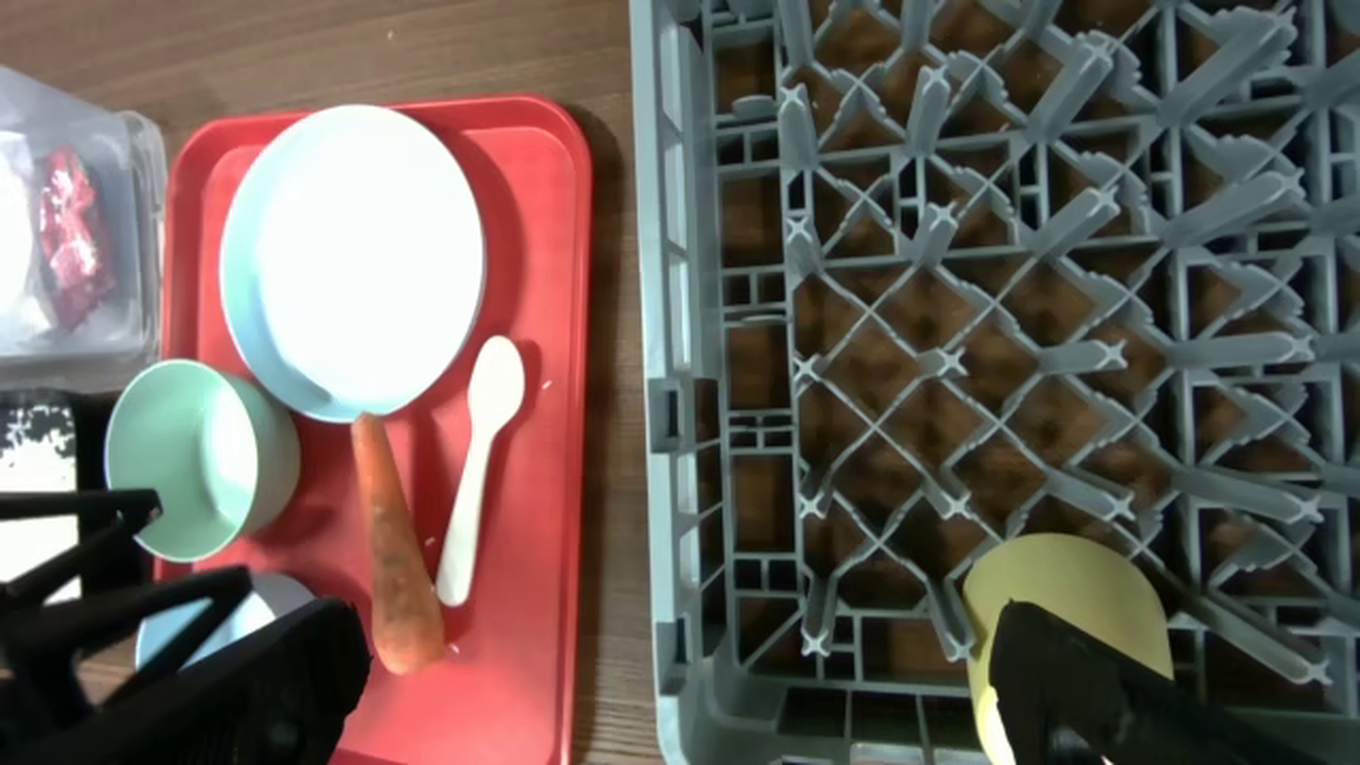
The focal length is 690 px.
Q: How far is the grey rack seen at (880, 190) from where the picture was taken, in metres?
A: 0.322 m
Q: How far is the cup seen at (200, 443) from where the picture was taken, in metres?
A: 0.450 m
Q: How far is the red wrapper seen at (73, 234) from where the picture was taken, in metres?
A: 0.452 m
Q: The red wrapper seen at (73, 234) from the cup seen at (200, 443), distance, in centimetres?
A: 16.2 cm
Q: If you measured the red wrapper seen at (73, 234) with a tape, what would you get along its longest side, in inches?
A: 4.2 in
